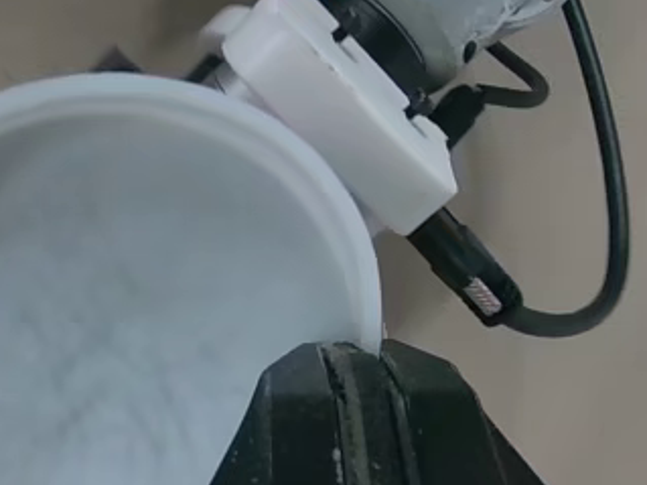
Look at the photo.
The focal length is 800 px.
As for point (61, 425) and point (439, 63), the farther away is point (439, 63).
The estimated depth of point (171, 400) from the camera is 110 mm.
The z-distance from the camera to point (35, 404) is 106 mm.
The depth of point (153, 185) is 106 mm.
